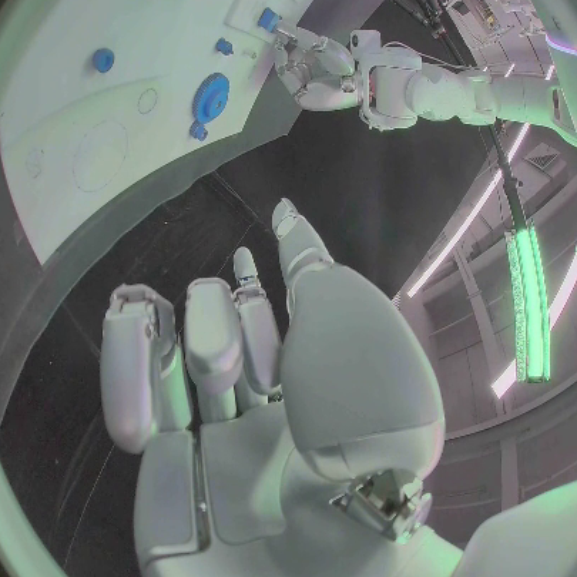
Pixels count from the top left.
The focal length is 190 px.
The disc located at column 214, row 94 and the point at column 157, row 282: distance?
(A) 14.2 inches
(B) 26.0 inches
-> B
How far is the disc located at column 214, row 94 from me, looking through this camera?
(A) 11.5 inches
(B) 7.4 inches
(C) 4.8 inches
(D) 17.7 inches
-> B
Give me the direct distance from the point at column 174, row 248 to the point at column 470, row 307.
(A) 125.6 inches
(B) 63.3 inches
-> A
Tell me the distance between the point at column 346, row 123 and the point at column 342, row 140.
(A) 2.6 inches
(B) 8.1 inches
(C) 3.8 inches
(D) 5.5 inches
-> A
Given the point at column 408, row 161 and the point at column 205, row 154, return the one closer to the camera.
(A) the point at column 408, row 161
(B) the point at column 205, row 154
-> B
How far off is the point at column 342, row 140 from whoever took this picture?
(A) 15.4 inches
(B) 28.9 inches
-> B
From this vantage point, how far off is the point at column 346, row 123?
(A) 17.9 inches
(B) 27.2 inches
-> B
